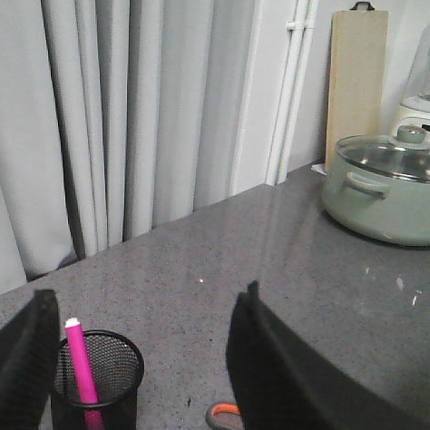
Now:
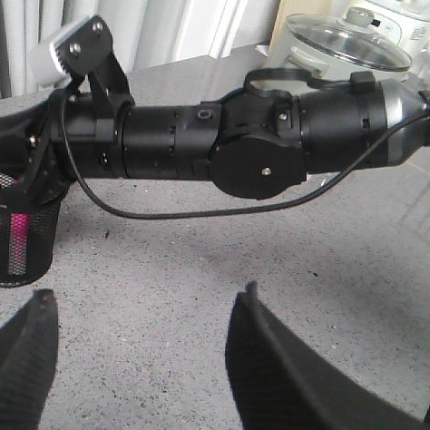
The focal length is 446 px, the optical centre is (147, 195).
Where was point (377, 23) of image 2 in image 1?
out of view
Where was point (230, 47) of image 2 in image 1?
[286, 171]
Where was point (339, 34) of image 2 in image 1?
[394, 148]
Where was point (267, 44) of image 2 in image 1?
[322, 163]
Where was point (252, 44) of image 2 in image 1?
[307, 165]
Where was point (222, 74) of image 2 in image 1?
[282, 201]
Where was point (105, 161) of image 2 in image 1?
moved
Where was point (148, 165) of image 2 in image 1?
moved
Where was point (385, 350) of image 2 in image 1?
out of view
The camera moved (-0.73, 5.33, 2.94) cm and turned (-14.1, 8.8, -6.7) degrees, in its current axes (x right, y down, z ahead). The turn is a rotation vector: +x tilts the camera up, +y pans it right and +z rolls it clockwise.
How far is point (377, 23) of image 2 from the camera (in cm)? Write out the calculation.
In image 1: out of view, so can't triangulate
Depth by eye ≈ 108.2 cm
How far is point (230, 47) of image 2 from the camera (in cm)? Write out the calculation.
In image 1: (286, 171)
Lens distortion: small
Without the rotation = (286, 171) rotated by (14.1, -8.8, 6.7) degrees = (226, 73)
Disparity in y = 73 − 47 = 26 px
Pixels from centre = 73 − 195 = -122 px
Depth = (focal length × move down − pixels from centre × move ahead) / disparity = (446 × 5.33 − (-122) × 2.94) / 26 = (2377.18 − (-358.68)) / 26 = 2735.86 / 26 = 105.2 cm
